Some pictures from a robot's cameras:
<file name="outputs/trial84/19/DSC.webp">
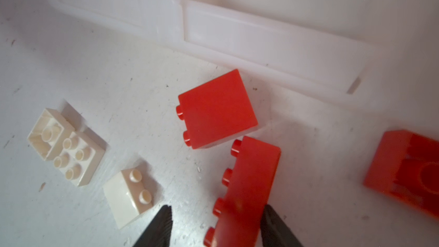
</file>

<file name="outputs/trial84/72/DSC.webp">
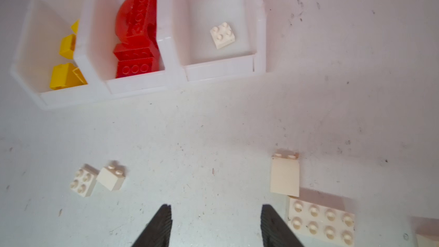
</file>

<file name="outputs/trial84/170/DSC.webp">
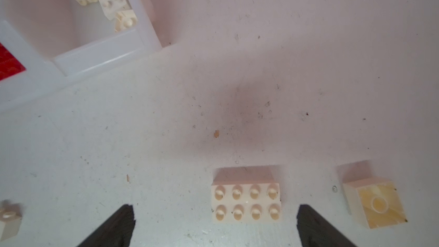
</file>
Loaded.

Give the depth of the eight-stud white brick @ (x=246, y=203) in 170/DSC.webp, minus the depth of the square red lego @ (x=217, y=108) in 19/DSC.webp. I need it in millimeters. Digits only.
63
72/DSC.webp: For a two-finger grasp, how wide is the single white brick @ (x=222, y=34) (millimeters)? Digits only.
32
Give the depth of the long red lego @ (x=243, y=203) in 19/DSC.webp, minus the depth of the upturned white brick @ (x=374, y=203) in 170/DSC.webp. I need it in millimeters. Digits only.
-59
